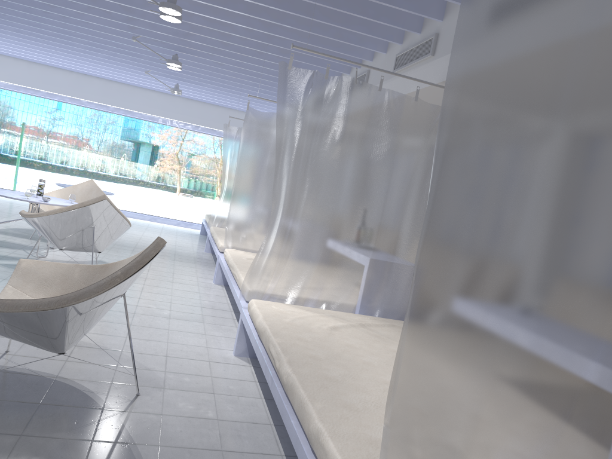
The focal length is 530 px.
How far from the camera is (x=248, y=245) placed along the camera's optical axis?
18.3 feet

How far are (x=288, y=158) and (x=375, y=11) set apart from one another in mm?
1447

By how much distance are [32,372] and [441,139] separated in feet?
7.47

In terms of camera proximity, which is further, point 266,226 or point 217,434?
point 266,226

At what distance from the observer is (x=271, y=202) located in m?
5.57

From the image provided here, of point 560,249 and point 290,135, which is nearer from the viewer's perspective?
point 560,249

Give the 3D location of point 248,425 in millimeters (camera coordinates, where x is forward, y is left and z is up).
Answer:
(2423, 261, -895)

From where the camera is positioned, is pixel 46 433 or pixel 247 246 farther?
pixel 247 246

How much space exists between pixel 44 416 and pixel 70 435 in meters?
0.19

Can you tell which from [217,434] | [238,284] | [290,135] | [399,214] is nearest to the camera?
[217,434]

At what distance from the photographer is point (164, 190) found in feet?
39.0

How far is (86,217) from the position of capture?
14.5ft

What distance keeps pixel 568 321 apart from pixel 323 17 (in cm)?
349

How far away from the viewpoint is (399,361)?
3.96ft

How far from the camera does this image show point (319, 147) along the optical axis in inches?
134

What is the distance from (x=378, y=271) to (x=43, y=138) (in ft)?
32.8

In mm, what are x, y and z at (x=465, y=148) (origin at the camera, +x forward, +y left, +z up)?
(1187, -358, 181)

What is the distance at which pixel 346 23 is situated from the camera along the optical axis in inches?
167

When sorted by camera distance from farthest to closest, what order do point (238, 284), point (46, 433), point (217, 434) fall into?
point (238, 284)
point (217, 434)
point (46, 433)

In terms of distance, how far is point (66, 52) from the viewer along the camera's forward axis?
7909 mm

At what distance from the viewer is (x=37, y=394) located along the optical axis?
7.56ft

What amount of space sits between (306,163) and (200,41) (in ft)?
9.80

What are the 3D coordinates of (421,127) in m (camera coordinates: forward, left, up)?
(3.55, -0.78, 0.69)
